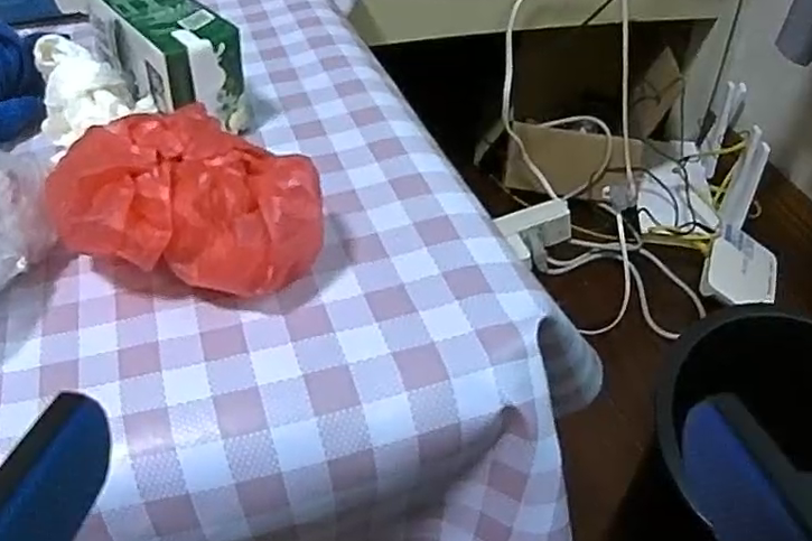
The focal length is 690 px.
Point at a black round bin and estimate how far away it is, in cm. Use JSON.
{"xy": [811, 382], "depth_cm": 50.9}
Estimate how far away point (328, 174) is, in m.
0.295
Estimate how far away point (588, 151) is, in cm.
93.1
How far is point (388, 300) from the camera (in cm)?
23.6
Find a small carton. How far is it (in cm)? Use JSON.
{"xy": [170, 44], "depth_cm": 28.1}
